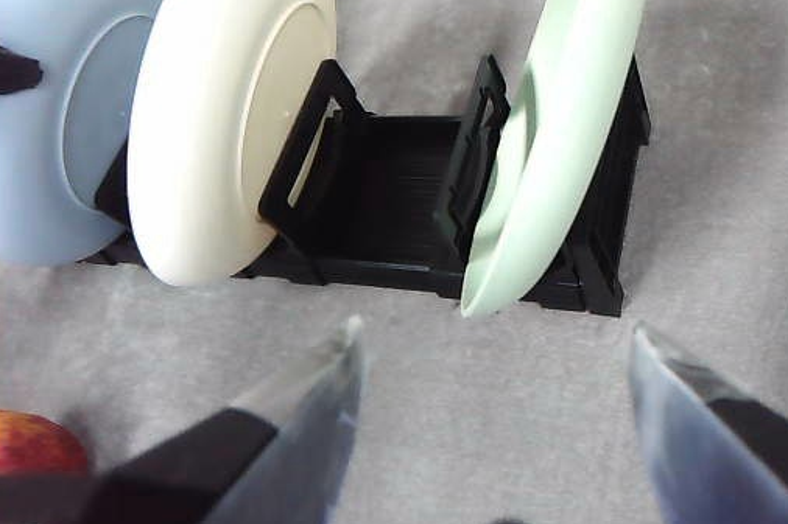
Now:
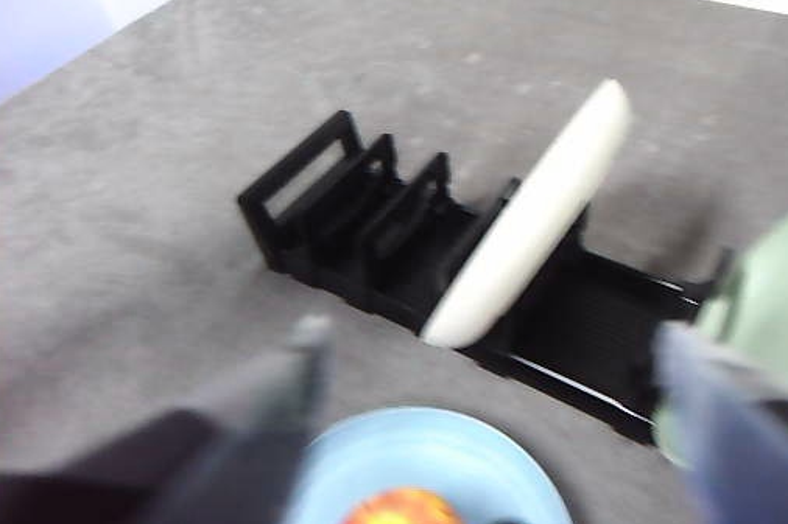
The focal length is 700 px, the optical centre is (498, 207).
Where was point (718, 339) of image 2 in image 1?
[524, 158]
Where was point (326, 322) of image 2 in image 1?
[132, 296]
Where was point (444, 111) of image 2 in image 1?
hidden
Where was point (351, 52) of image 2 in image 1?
out of view
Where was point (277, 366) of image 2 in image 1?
on the gripper
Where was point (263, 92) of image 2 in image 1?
hidden
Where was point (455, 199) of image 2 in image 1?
hidden
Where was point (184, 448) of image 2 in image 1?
on the gripper
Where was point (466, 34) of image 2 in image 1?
out of view
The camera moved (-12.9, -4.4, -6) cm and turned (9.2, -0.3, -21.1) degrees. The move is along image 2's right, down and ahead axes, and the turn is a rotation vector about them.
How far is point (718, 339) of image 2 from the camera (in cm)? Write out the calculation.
Match in image 1: (524, 158)
Lens distortion: small
Corrected for the turn = (524, 158) rotated by (-9.2, 0.3, 21.1) degrees = (523, 282)
Shift in x = 523 - 718 = -195 px
Pixels from centre = 523 - 498 = 25 px
Depth = (focal length * move right - pixels from centre * move ahead) / shift = (700 * (-12.9) - 25 * (-6)) / (-195) = (-9030 - (-150)) / (-195) = -8880 / (-195) = 45.5 cm
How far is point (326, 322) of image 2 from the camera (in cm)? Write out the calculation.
Match in image 1: (132, 296)
Lens distortion: small
Corrected for the turn = (132, 296) rotated by (-9.2, 0.3, 21.1) degrees = (102, 269)
Shift in x = 102 - 326 = -224 px
Pixels from centre = 102 - 498 = -396 px
Depth = (focal length * move right - pixels from centre * move ahead) / shift = (700 * (-12.9) - (-396) * (-6)) / (-224) = (-9030 - 2376) / (-224) = -11406 / (-224) = 50.9 cm
